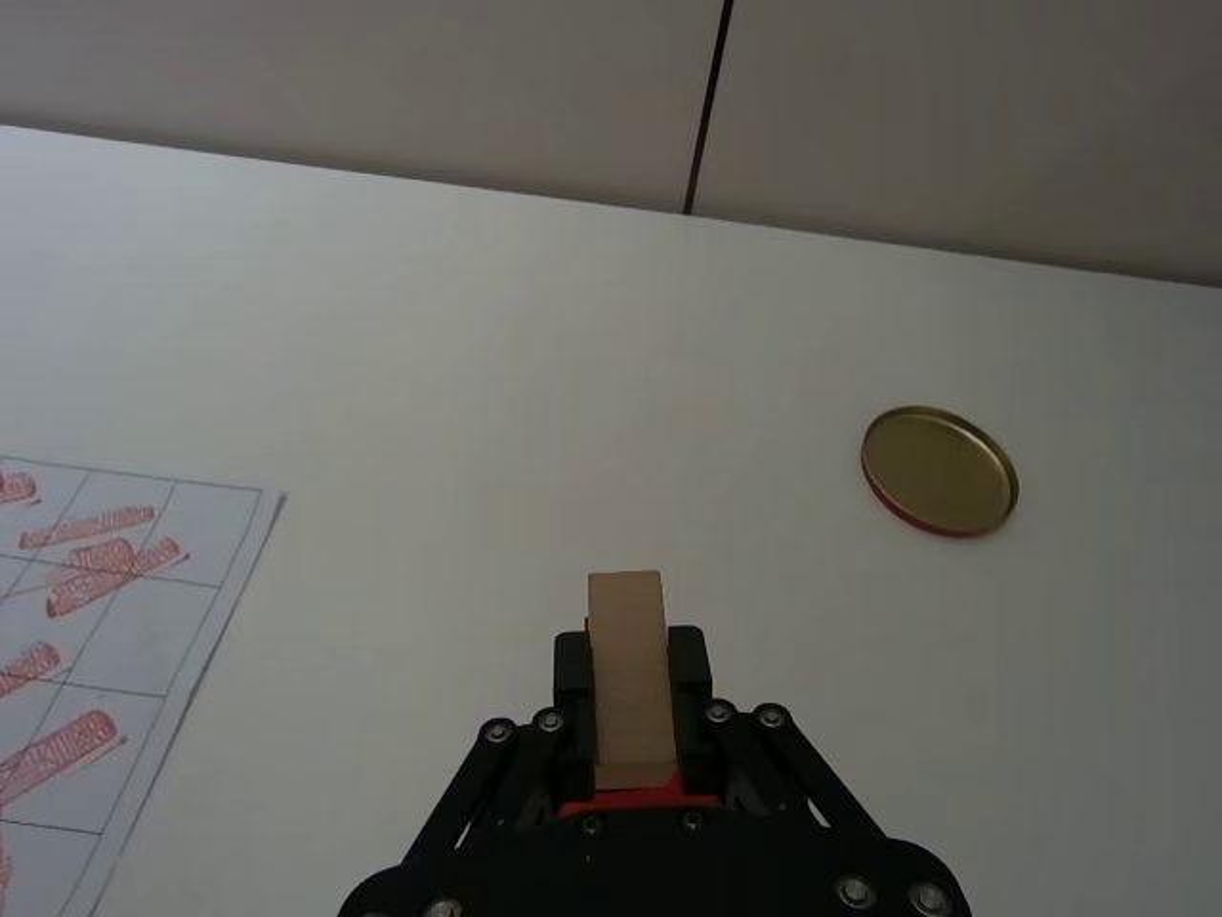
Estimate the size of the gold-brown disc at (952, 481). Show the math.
Real size ~ 6.2 cm
Edges: (869, 425), (1007, 518)
Size in pixels = sqrt((1007 - 869)**2 + (518 - 425)**2) = 166 px
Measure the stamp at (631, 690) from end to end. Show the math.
Real size ~ 4.6 cm
Edges: (624, 571), (637, 788)
Size in pixels = sqrt((637 - 624)**2 + (788 - 571)**2) = 217 px
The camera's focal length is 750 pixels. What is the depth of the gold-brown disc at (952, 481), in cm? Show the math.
Depth = focal length * real size / size in pixels = 750 * 6.2 / 166 = 28.0 cm
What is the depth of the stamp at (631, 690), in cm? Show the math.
Depth = focal length * real size / size in pixels = 750 * 4.6 / 217 = 15.9 cm
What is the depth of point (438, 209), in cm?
36.7
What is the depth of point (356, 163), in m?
0.39
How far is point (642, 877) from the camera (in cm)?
10.8
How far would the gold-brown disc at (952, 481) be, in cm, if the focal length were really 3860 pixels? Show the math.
Depth = focal length * real size / size in pixels = 3860 * 6.2 / 166 = 144.2 cm
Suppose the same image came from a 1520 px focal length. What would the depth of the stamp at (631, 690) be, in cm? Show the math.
Depth = focal length * real size / size in pixels = 1520 * 4.6 / 217 = 32.2 cm
